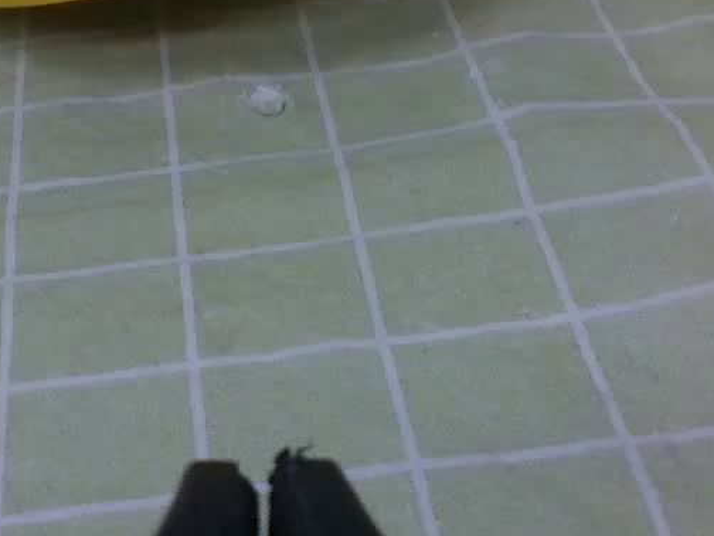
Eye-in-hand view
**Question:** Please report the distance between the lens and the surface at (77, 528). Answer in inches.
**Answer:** 11.1 inches

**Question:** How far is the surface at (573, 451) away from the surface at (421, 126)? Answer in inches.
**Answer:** 4.9 inches

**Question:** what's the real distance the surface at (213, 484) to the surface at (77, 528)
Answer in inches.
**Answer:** 7.2 inches

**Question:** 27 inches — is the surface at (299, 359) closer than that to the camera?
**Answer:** Yes

